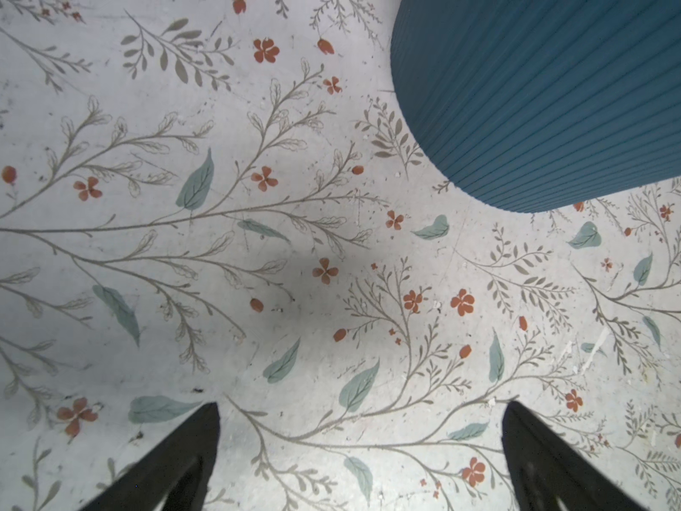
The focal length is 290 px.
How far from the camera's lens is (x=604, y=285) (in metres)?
0.209

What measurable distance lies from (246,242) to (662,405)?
0.324 metres

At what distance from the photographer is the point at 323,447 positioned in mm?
159

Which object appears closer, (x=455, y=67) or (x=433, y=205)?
(x=455, y=67)

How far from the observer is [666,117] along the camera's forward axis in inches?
3.66

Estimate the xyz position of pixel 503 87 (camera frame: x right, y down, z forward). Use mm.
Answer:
(73, -70, 123)

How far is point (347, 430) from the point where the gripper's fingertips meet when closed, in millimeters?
80

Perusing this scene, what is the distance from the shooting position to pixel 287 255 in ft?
0.559

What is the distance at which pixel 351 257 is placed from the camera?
177 mm

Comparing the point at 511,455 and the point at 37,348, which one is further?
the point at 37,348

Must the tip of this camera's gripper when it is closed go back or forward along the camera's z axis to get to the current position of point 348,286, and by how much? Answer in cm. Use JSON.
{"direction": "forward", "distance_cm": 8.0}

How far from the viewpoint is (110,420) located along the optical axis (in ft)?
0.476

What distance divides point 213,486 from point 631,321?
0.997 feet

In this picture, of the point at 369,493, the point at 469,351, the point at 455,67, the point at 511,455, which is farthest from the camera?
the point at 469,351

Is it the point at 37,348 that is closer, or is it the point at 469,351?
the point at 37,348

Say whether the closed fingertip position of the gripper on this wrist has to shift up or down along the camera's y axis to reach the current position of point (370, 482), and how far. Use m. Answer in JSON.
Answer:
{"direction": "down", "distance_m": 0.069}

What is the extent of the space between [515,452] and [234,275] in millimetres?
145

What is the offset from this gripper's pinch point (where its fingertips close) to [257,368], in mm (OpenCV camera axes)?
(-50, 6, 65)

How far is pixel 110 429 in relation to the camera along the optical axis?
14.5 cm

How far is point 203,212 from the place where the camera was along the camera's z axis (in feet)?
0.543

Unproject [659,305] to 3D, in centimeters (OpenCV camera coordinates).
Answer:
(26.1, 3.8, 21.7)

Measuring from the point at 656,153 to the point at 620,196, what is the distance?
15.8 centimetres

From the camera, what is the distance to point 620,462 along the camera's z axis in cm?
19.0

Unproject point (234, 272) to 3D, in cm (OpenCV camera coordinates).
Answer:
(-5.8, 0.9, 16.4)

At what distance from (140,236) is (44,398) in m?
0.080

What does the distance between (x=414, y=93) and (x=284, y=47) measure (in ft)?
0.290

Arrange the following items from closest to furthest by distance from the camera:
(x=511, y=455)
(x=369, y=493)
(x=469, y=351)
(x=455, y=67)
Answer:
1. (x=511, y=455)
2. (x=455, y=67)
3. (x=369, y=493)
4. (x=469, y=351)
